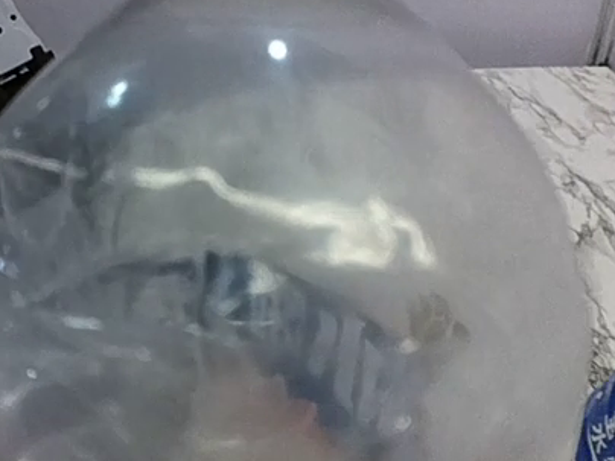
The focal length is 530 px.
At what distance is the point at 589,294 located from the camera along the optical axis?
41.3cm

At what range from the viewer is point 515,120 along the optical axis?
58.4cm

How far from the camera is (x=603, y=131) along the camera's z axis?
1.886 ft

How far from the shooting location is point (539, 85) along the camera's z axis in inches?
25.21

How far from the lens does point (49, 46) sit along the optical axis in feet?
1.966

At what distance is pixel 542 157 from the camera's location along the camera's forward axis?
0.539 m

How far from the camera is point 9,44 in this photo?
0.367 m

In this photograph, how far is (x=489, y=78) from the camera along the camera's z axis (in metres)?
0.651
